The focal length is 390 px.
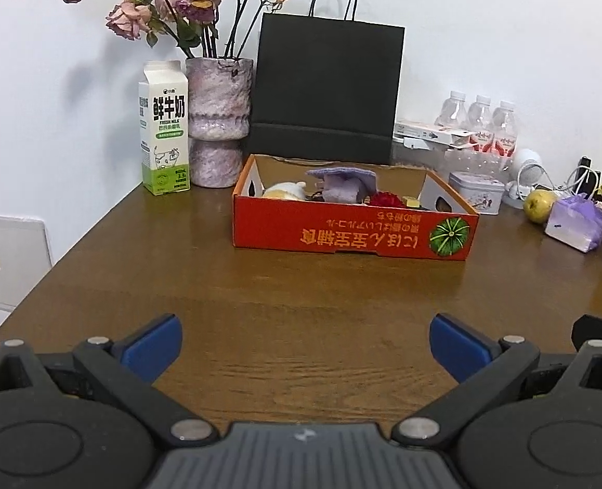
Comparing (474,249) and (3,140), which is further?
(3,140)

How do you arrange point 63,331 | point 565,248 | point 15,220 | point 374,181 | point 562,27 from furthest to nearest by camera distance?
point 15,220 → point 562,27 → point 565,248 → point 374,181 → point 63,331

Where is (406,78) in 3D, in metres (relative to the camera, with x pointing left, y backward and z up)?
(-0.218, -0.730, 0.341)

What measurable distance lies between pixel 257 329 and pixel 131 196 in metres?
0.417

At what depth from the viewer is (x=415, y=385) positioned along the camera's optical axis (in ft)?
0.997

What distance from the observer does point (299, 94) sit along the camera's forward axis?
0.642 meters

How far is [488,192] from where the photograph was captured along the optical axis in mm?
693

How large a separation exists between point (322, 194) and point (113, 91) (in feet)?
1.754

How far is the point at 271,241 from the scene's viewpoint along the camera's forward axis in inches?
19.66

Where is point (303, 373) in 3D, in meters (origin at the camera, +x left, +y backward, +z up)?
(-0.002, -0.314, -0.108)

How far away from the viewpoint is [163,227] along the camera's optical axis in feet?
1.779

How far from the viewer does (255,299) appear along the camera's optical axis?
40.6cm

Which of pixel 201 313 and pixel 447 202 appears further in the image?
pixel 447 202

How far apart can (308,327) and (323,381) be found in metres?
0.074

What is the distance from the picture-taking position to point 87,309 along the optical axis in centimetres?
35.2

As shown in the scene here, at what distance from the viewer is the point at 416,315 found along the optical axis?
39.8cm

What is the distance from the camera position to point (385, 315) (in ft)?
1.299

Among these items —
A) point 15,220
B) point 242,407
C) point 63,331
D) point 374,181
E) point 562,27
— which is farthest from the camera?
point 15,220

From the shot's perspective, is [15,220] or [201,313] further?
[15,220]

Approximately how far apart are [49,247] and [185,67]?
0.618 m

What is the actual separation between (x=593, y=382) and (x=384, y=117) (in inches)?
24.99

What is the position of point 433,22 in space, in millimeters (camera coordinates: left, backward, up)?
(-276, -674, 456)

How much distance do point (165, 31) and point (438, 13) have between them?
543mm
